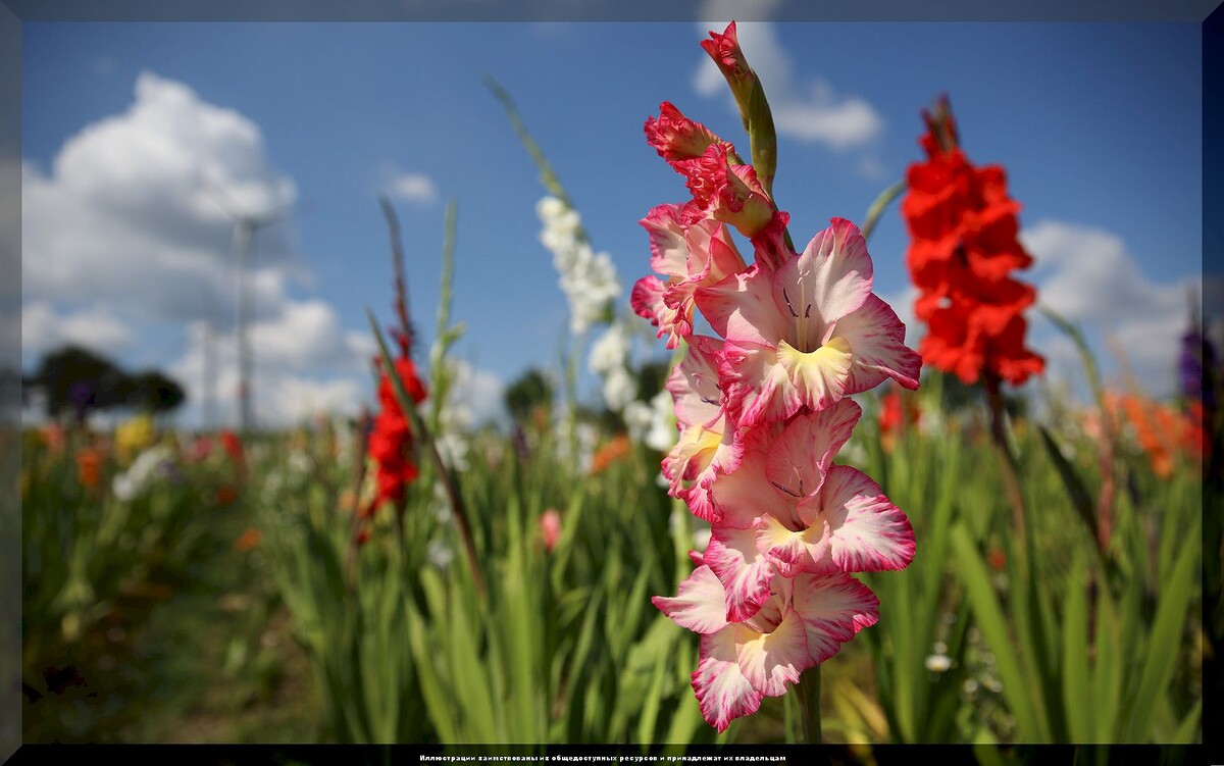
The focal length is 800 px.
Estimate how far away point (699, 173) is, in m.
0.44
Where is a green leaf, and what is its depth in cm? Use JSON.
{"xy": [993, 630], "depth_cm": 81.4}
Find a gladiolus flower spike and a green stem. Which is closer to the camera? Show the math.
Gladiolus flower spike: pixel (765, 416), depth ≈ 42.0 cm
Green stem: pixel (1006, 454), depth ≈ 96.1 cm
Comparison: 42.0 < 96.1
Closer: gladiolus flower spike
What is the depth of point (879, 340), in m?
0.42
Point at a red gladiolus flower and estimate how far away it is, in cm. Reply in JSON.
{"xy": [967, 261], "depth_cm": 102.4}
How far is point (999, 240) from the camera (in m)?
1.02
